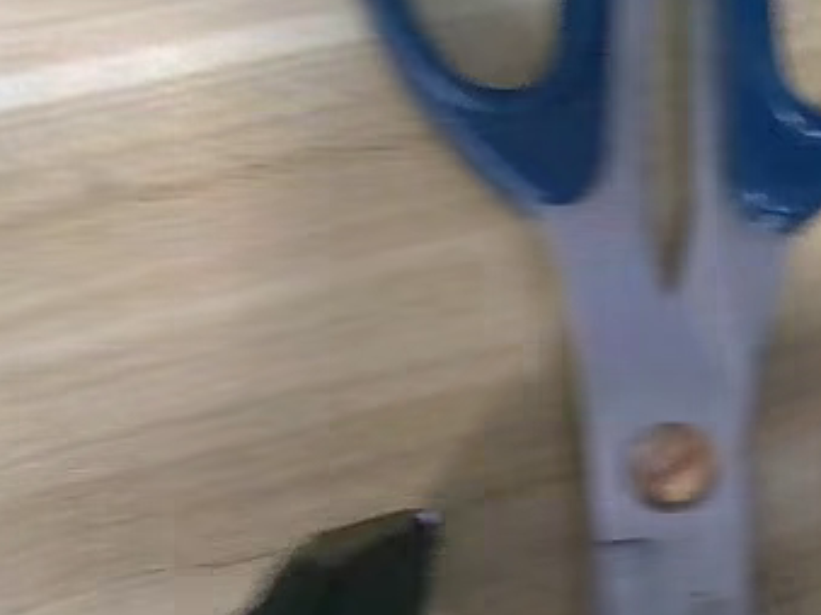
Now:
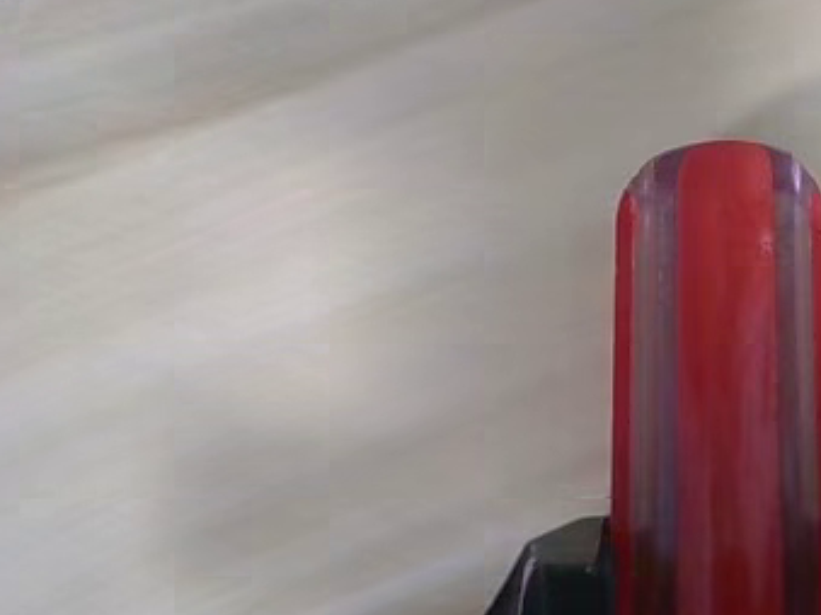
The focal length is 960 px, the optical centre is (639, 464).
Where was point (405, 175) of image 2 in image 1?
out of view
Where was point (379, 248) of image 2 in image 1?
out of view
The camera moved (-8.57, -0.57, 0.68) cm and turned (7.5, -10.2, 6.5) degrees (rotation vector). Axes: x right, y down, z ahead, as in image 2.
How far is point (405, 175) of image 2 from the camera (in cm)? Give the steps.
In image 1: out of view, so can't triangulate
Depth by eye ~ 12.3 cm
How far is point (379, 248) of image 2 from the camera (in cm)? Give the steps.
In image 1: out of view, so can't triangulate
Depth by eye ~ 12.1 cm
